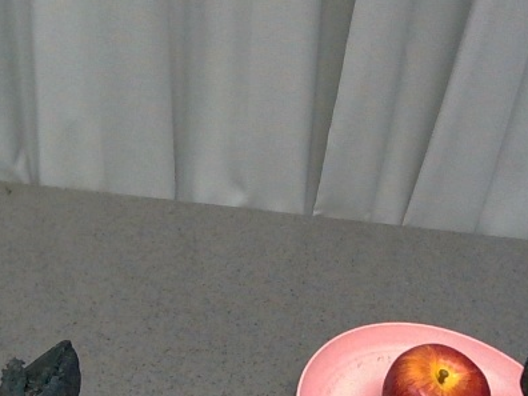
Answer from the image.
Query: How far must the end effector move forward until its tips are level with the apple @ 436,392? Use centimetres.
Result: 21.0 centimetres
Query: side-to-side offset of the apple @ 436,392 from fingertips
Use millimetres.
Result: right 129 millimetres
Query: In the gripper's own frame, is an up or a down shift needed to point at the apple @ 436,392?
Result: down
